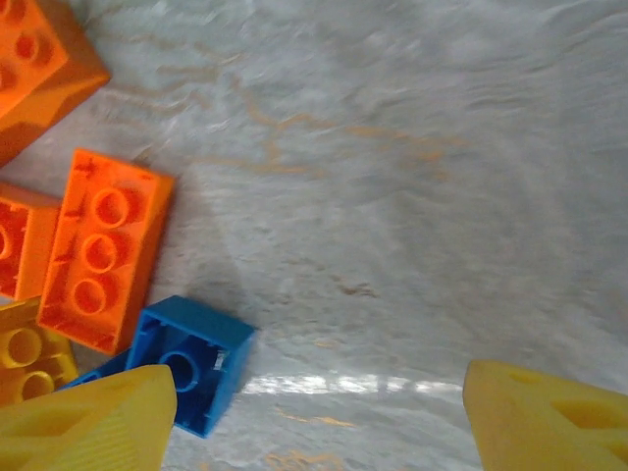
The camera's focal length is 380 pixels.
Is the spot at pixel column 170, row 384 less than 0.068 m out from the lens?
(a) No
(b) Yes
(a)
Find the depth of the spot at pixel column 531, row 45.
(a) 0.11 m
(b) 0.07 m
(a)
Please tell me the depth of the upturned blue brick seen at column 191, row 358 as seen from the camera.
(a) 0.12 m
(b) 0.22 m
(a)
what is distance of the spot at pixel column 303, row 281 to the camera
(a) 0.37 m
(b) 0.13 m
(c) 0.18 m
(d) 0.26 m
(b)
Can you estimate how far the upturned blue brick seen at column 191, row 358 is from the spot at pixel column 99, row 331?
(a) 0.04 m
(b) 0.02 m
(a)
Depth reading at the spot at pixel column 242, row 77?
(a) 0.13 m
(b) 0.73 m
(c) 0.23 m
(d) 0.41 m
(a)
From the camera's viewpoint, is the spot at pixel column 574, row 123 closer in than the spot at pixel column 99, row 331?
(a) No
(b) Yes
(b)
